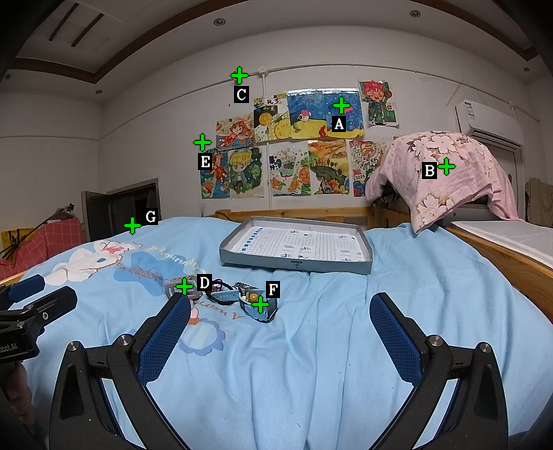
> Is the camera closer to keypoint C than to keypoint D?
no
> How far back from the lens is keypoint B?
0.474 m from the camera.
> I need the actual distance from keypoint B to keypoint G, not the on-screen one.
About 2.479 m.
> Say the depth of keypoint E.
Around 1.444 m.
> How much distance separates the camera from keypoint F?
It's about 0.289 m away.
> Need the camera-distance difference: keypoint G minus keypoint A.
Roughly 0.680 m farther from the camera.
